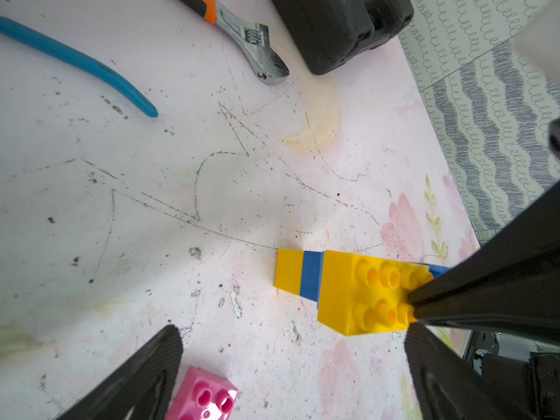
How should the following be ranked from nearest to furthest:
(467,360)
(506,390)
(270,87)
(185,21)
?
(185,21) < (270,87) < (506,390) < (467,360)

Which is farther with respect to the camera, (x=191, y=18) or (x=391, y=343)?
(x=391, y=343)

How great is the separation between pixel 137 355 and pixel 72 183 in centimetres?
12.1

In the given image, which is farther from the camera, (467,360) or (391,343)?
(467,360)

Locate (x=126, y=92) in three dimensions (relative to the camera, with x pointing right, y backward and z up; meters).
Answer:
(-0.105, -0.166, 0.076)

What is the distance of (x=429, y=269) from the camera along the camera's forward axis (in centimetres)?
12.9

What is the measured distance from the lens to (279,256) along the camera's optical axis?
209 millimetres

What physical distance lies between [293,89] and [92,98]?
0.18m

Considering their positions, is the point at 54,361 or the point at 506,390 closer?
the point at 54,361

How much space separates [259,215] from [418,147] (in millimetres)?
356

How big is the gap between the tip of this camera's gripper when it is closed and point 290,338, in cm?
12.6

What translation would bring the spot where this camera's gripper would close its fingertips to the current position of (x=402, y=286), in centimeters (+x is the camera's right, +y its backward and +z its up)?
(5.5, -1.7, 1.3)

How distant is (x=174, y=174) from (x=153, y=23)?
0.12 metres

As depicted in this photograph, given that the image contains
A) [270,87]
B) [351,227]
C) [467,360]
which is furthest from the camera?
[467,360]

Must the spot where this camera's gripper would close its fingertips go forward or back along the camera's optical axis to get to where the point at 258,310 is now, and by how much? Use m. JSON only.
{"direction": "forward", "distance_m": 0.102}

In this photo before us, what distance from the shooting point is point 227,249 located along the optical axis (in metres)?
0.19

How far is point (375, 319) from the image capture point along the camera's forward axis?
102 mm

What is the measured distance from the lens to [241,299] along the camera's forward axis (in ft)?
0.63

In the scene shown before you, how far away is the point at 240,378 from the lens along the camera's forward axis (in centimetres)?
18.1

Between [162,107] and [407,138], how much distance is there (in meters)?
0.38

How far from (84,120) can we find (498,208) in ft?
2.40

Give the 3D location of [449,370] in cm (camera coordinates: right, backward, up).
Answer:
(5.1, -6.8, -4.5)

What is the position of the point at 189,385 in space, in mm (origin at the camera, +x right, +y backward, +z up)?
(-54, -150, -100)

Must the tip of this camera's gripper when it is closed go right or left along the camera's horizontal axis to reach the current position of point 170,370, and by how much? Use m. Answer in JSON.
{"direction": "left", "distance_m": 0.047}

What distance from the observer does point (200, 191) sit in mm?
190

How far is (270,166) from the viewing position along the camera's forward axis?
0.754 ft

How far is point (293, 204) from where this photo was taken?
0.779 feet
